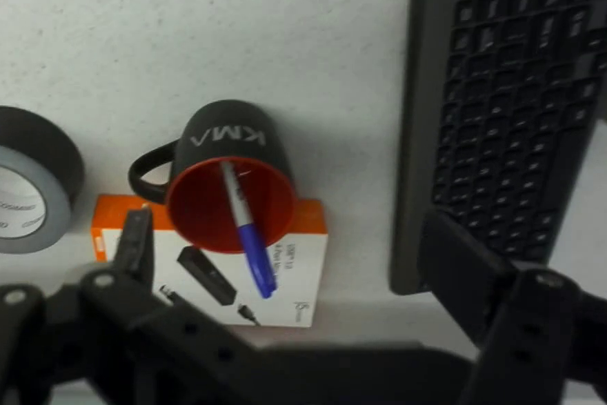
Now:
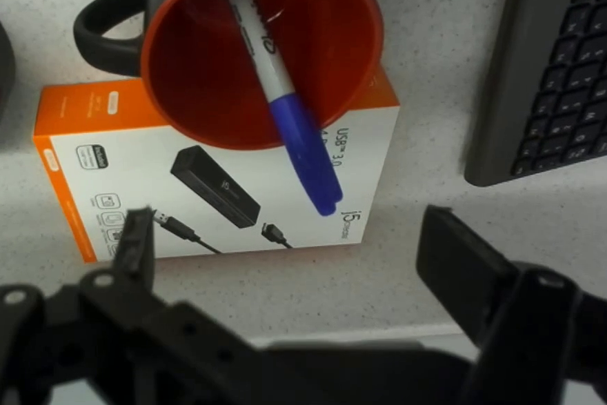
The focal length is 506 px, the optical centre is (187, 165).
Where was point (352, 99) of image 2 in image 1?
[287, 228]
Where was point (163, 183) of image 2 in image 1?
[171, 268]
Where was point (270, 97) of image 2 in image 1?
[238, 224]
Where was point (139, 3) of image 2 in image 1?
[167, 158]
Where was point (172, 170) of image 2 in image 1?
[178, 259]
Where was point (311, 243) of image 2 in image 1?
[274, 323]
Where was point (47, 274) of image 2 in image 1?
hidden
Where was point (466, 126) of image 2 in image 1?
[385, 250]
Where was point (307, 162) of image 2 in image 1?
[255, 265]
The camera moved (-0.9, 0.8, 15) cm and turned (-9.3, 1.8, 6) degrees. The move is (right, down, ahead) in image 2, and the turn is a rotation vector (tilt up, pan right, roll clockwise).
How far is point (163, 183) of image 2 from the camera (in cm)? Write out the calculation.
Same point in image 1: (171, 268)
Lens distortion: small
With the camera's turn undone = (171, 268) rotated by (9.3, -1.8, -6) degrees = (162, 187)
Disparity in y = 187 - 183 = 4 px, too small to triangulate
Depth by eye ≈ 29.8 cm
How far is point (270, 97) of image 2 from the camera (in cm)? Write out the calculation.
Same point in image 1: (238, 224)
Lens distortion: small
With the camera's turn undone = (238, 224) rotated by (9.3, -1.8, -6) degrees = (223, 137)
Disparity in x = 223 - 270 = -47 px
Pixels from centre = 223 - 187 = 36 px
Depth = (focal length · move right - pixels from centre · move ahead) / disparity = (506 · (-0.9) - 36 · 15) / (-47) = (-455.4 - 540) / (-47) = -995.4 / (-47) = 21.2 cm
